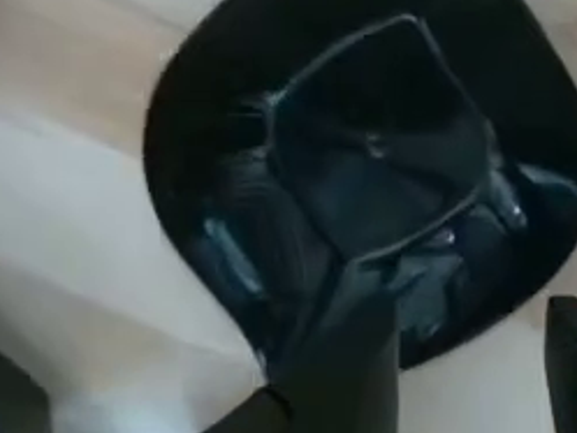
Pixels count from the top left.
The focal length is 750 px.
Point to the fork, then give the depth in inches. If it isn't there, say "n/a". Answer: n/a
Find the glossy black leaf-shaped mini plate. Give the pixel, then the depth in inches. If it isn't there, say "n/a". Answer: <364, 135>, 5.9 inches
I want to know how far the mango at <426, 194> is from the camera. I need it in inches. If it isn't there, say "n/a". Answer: n/a
